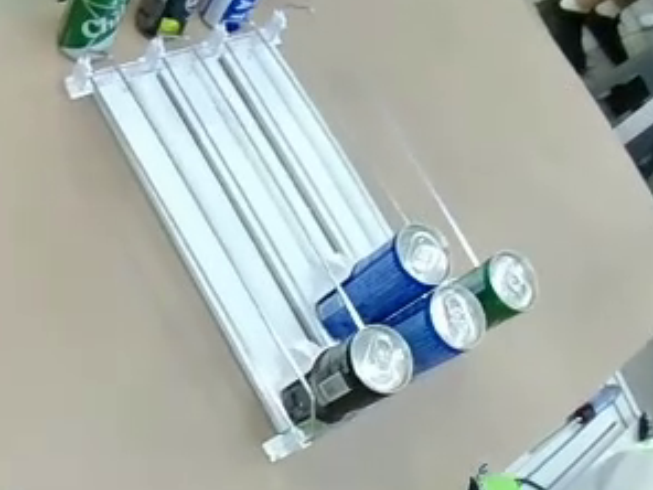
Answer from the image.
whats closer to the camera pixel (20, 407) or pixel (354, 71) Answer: pixel (20, 407)
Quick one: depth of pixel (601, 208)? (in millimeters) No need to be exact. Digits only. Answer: 997
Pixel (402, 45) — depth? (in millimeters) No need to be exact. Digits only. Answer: 931
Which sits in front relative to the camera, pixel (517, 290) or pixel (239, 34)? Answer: pixel (517, 290)
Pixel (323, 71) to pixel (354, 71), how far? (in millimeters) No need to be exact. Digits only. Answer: 43
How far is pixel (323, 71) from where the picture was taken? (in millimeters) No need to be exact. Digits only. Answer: 844
